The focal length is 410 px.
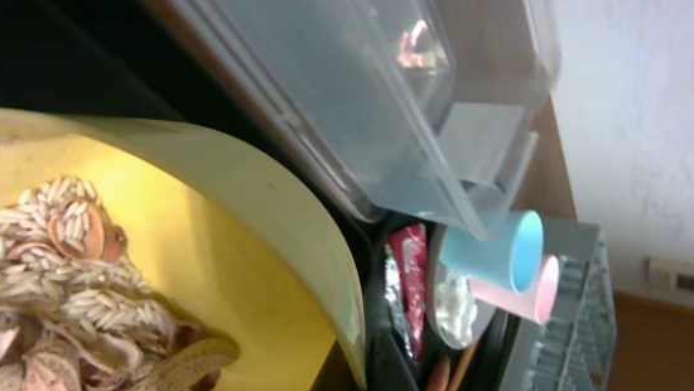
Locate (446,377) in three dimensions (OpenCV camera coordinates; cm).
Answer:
(10.8, 19.9, 43.5)

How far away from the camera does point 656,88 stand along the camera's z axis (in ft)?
1.851

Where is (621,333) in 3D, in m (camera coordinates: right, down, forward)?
(0.732, 0.368, 1.036)

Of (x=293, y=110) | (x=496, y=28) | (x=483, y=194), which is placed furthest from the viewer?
(x=496, y=28)

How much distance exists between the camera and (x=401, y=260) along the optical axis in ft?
1.211

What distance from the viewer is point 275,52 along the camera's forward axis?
223 mm

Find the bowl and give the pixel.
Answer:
[227, 218]

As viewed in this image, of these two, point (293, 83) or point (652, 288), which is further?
point (652, 288)

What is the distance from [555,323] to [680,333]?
720 millimetres

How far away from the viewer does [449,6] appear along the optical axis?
0.343 metres

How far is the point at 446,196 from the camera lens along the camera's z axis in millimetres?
237

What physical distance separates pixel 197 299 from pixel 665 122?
724 millimetres

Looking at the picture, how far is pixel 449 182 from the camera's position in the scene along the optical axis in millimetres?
226

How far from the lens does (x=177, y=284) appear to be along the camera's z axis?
13.7 cm

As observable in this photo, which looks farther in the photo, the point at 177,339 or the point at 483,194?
the point at 483,194

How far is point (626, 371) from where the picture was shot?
977 millimetres

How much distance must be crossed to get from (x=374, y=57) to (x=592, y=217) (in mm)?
890

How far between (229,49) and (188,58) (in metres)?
0.022
